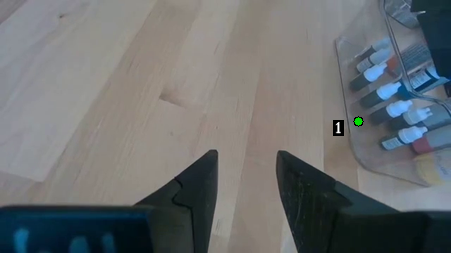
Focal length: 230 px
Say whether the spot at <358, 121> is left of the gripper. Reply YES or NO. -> NO.
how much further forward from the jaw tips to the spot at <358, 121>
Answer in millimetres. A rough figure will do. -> Roughly 187 mm.
